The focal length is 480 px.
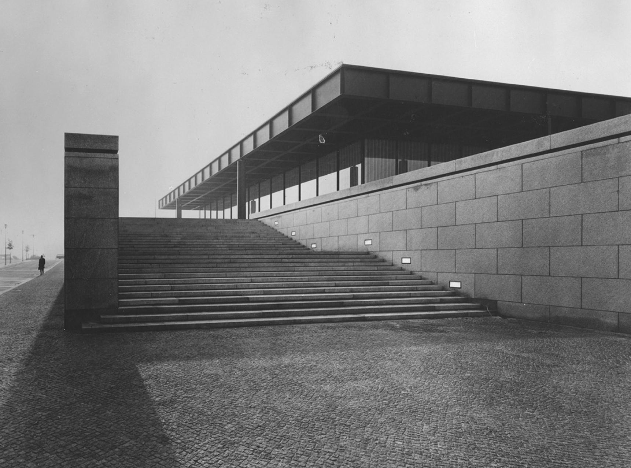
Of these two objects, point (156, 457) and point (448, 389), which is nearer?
point (156, 457)

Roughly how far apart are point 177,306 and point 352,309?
13.8 feet

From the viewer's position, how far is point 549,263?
11.1 m

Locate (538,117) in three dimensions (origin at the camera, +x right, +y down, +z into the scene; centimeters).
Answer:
(1002, -525, 2112)

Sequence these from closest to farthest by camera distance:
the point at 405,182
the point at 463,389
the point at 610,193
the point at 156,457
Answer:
the point at 156,457, the point at 463,389, the point at 610,193, the point at 405,182

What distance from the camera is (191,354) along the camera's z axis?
763cm

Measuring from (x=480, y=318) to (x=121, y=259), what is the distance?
1099 centimetres

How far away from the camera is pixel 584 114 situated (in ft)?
70.0

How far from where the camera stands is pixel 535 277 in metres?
11.5

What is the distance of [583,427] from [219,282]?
1038 cm

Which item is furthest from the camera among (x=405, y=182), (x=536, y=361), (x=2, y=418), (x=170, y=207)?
(x=170, y=207)

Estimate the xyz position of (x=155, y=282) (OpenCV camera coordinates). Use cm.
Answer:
(-427, 131, 1281)

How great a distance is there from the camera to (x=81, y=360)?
714cm

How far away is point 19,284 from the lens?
25.6 m

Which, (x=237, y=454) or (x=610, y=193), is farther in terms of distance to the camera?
(x=610, y=193)

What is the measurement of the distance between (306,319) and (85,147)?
612 centimetres

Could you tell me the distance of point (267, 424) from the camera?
14.7 ft

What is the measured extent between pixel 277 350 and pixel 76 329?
15.7 feet

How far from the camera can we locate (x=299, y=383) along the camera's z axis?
230 inches

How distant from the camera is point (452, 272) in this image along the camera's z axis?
14225mm

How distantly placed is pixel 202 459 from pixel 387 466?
4.76ft

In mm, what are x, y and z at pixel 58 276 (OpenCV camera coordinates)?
(-17380, 2893, 32604)

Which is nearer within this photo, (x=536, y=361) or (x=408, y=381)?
(x=408, y=381)
